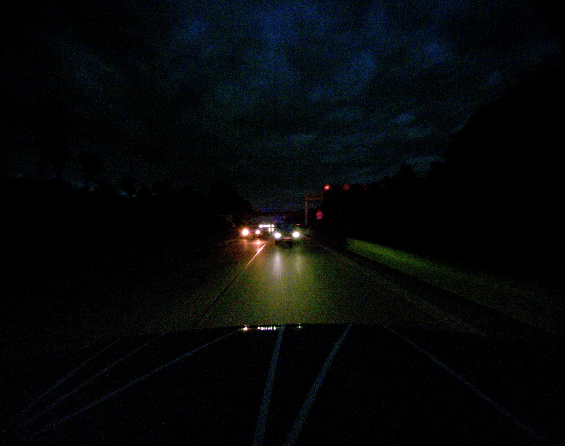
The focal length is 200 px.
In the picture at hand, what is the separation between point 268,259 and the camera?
30.5 ft

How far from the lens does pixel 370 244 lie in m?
8.23

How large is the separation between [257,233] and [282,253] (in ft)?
39.8

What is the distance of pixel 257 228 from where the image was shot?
81.8ft

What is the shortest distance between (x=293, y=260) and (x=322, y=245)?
18.6 ft

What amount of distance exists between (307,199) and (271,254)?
3058 cm

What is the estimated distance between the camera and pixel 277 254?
34.3 feet

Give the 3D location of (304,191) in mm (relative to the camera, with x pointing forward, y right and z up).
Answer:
(40780, 4289, 6960)

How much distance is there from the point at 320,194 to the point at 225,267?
3551 cm

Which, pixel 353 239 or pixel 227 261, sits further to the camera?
pixel 353 239

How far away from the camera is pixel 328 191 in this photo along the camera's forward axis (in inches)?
1539

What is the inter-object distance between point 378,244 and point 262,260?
4916 mm

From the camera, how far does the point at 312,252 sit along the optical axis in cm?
1083

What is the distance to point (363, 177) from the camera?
127ft

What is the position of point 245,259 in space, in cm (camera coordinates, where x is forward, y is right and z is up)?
(957, -182, -164)

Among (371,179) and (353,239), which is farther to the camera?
(371,179)

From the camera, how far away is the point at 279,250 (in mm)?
12032

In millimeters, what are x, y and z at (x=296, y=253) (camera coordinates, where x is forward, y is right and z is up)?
(10597, 666, -1511)

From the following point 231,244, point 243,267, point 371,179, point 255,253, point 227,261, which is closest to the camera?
point 243,267

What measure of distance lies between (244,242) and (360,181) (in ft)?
99.2

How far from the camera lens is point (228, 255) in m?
11.0

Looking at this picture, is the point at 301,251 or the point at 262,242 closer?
the point at 301,251

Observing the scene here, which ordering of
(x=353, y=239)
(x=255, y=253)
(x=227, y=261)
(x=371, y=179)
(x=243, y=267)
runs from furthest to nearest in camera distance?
(x=371, y=179) > (x=255, y=253) > (x=353, y=239) > (x=227, y=261) > (x=243, y=267)
